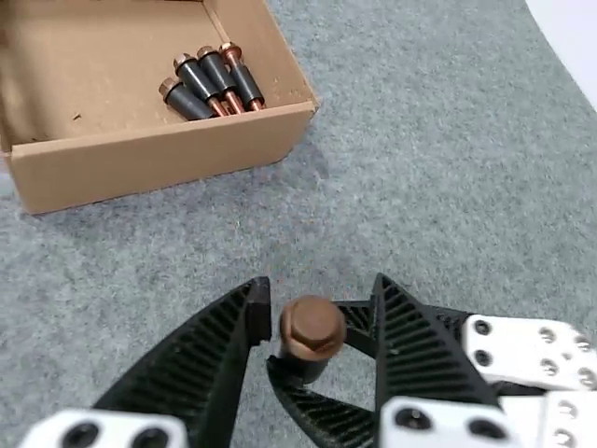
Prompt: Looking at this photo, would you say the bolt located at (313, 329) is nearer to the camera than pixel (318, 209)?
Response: Yes

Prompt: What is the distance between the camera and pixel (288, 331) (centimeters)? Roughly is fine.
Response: 13 cm from the camera.

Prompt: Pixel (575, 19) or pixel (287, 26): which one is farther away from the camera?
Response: Looks like pixel (575, 19).

